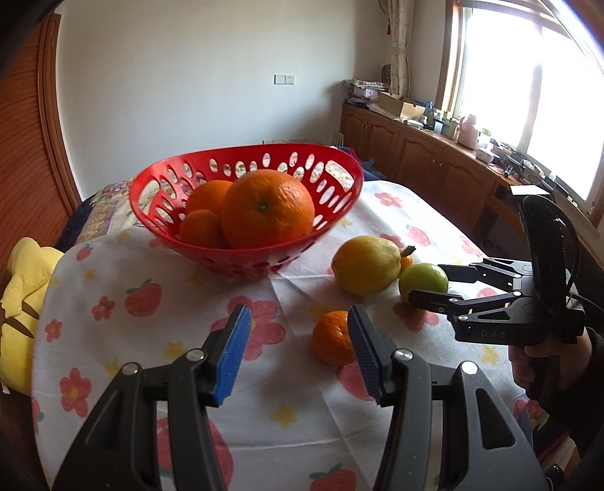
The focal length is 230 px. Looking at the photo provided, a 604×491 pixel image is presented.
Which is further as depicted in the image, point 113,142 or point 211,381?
point 113,142

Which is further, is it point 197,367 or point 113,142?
point 113,142

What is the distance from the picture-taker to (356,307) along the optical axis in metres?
0.112

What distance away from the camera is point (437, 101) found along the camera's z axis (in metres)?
1.313

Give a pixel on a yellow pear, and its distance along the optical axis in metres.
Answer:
(364, 264), 0.206 metres

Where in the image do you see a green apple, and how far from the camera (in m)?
(423, 280), 0.206 m

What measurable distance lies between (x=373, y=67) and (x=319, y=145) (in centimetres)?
224.3

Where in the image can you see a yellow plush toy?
[19, 287]

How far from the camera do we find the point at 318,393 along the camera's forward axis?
16.3cm

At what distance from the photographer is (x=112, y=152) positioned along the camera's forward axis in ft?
4.347

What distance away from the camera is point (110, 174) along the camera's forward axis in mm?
1428

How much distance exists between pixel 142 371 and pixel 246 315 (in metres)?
0.060

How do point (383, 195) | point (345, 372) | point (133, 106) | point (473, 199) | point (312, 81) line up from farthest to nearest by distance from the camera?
point (312, 81)
point (133, 106)
point (473, 199)
point (383, 195)
point (345, 372)

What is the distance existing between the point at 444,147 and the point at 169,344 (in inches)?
59.91

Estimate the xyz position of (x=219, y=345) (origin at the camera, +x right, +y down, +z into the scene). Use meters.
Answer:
(-0.031, 0.037, 0.082)

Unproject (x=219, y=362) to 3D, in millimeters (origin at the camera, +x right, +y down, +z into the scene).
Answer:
(-28, 40, 72)

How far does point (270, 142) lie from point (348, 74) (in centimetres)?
100.6

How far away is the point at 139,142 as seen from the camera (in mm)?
1404

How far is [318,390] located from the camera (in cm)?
16.5

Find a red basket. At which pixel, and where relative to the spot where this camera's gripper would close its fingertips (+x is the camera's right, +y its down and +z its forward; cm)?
(340,178), offset (5.4, -13.0, 16.3)

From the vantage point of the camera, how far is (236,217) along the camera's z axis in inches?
6.32
